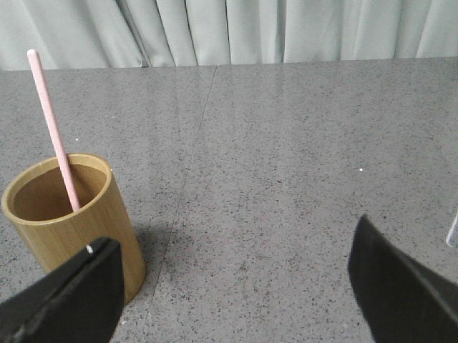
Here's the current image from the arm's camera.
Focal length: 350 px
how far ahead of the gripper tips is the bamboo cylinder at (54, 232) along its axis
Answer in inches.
4.7 inches ahead.
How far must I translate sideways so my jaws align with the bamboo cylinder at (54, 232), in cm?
12.6 centimeters to the left or so.
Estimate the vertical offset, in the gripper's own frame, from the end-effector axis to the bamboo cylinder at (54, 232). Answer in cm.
Go 6.4 centimeters down.
